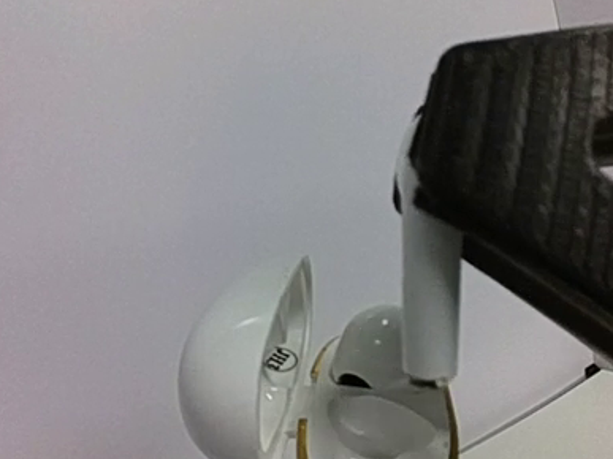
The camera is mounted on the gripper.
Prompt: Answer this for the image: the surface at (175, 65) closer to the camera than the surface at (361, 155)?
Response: Yes

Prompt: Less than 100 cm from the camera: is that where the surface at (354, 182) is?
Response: Yes

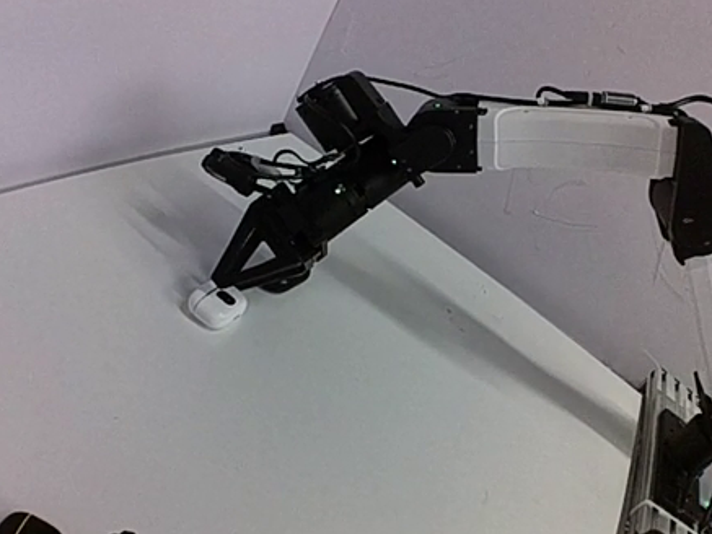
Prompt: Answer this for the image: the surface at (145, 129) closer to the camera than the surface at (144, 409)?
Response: No

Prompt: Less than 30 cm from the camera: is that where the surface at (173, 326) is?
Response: No

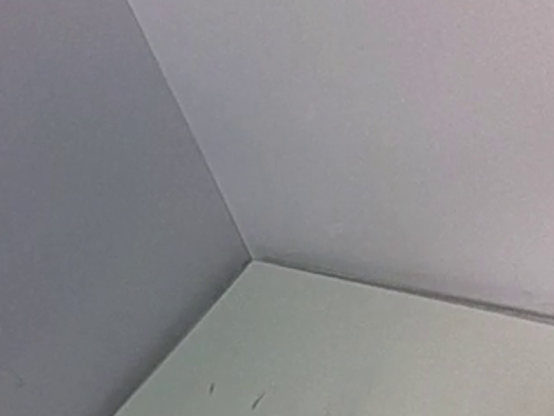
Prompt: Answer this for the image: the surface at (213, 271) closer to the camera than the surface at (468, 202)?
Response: No

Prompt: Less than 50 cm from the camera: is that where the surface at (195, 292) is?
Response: No

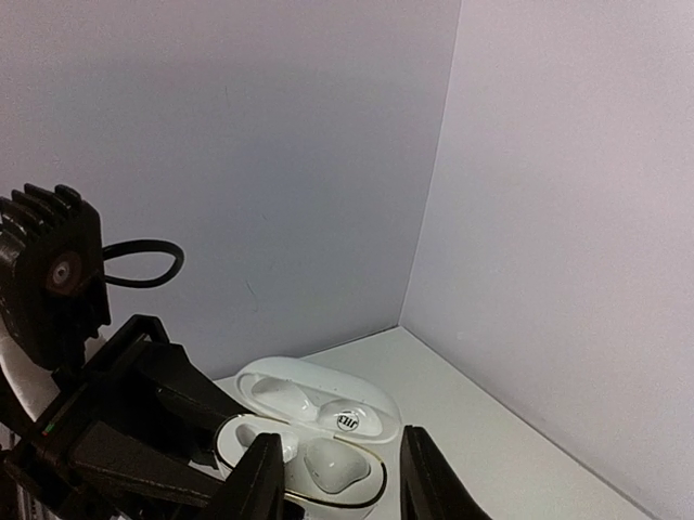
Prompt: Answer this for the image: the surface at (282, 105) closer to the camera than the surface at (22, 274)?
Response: No

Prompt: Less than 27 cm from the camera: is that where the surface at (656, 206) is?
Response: No

